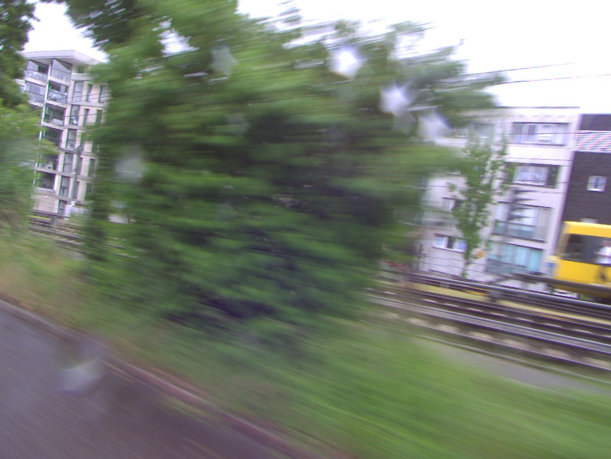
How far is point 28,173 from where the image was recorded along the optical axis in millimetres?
9114

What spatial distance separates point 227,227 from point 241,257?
377 millimetres

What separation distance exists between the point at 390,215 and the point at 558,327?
9.61 meters

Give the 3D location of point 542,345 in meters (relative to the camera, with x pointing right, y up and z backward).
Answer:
(4.66, -2.20, -7.38)

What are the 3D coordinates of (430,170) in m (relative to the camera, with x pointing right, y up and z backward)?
(0.79, 0.36, -2.40)

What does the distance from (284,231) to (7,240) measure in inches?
253

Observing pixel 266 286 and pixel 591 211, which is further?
pixel 591 211

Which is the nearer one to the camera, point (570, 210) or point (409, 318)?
point (409, 318)

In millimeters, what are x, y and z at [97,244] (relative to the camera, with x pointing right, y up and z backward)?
(-3268, -232, -5921)

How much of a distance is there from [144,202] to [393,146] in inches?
108

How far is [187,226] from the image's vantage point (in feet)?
12.1

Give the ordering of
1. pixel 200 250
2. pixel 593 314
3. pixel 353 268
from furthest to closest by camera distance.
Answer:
pixel 593 314, pixel 200 250, pixel 353 268

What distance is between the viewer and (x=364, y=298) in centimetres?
374

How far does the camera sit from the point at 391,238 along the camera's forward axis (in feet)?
12.5

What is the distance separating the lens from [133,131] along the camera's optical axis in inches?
158

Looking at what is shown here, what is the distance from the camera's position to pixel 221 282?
3.67 metres

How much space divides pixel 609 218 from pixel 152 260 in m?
29.3

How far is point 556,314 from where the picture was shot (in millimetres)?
11991

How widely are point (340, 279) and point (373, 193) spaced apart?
1.11m

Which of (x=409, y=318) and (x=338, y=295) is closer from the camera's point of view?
(x=338, y=295)

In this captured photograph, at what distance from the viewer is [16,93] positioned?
11960 mm

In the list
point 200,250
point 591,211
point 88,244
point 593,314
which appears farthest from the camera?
point 591,211

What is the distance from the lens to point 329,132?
2977mm
